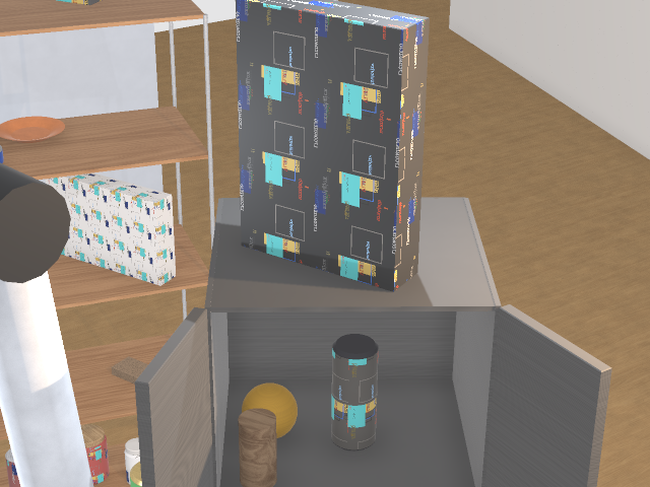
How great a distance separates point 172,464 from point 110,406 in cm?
165.2

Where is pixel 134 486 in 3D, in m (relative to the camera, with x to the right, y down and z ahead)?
(-0.251, 0.321, 1.648)

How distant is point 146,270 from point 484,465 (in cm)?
148.7

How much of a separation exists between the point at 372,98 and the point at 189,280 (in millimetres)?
1578

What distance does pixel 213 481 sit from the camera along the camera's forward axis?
134.9 centimetres

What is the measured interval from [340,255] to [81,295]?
1.468m

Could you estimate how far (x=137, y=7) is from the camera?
2507 millimetres

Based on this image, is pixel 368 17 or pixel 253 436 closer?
pixel 368 17

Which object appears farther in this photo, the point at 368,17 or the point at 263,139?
the point at 263,139

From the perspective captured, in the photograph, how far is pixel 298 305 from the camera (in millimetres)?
1260

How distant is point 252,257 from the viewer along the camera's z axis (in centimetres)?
135.6

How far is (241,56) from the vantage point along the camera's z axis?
128.0 cm

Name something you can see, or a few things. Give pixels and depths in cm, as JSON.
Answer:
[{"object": "box", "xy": [332, 135], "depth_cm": 125.4}, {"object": "can", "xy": [353, 392], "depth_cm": 142.7}, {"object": "cylinder", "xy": [257, 447], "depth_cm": 137.4}, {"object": "ball", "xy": [274, 404], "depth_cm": 145.3}]

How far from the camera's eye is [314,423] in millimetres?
1519

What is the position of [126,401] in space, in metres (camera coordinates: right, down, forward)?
(-0.452, 0.360, 2.844)

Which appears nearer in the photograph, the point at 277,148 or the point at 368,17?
the point at 368,17

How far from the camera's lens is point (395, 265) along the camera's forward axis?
127.4 centimetres

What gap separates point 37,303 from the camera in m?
1.129
